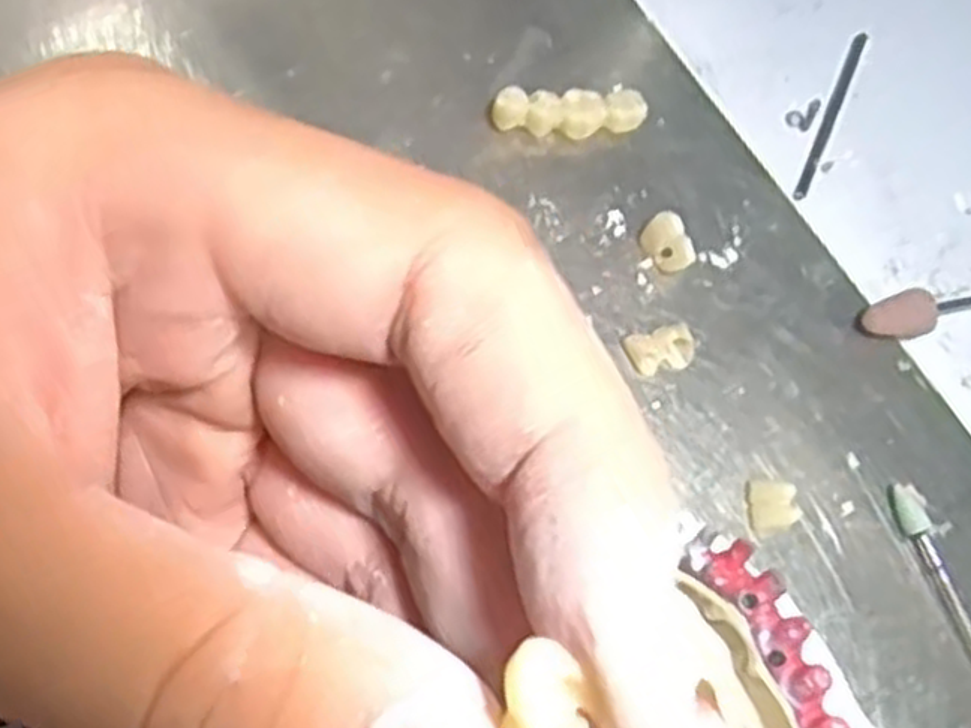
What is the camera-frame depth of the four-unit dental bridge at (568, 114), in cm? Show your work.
Opposite edges: (488, 114), (648, 115)
Real span across the line of sight ≈ 3.4 cm
Span in the image = √((648 − 488)² + (115 − 114)²) = 160 px
Focal length ≈ 1020 px
Distance from the camera = focal length × real span / span in the image = 1020 × 3.4 / 160 = 21.7 cm
